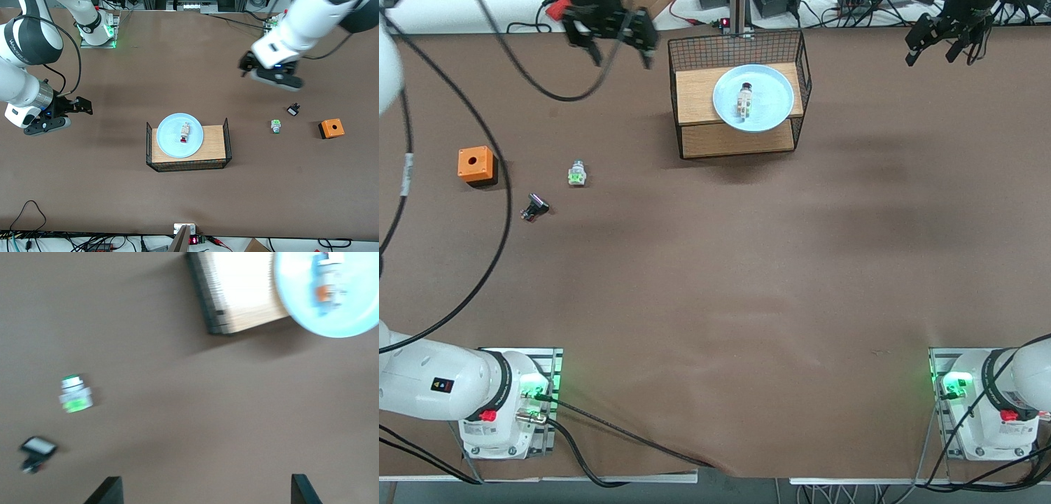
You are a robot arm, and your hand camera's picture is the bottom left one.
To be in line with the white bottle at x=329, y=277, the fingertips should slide 5.8 in right.
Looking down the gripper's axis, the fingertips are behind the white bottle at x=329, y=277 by 9.3 in.
